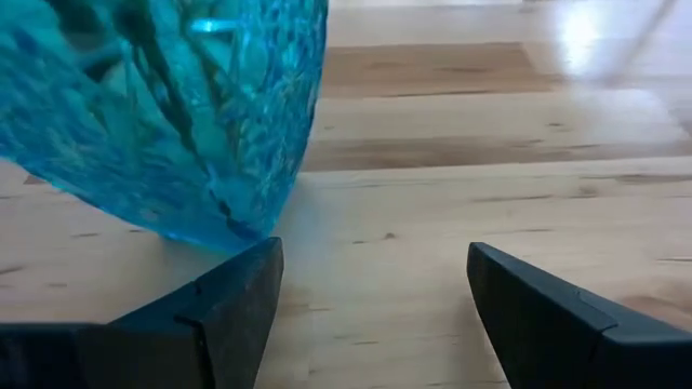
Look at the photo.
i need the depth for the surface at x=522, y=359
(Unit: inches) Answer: ~3.1 inches
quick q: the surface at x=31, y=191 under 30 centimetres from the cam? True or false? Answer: True
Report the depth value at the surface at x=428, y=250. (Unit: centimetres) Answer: ~11.9 centimetres
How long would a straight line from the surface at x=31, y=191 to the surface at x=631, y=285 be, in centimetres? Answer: ~21.6 centimetres
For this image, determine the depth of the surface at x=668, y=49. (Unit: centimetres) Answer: ~18.9 centimetres
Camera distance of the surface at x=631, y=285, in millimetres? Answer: ~111 millimetres
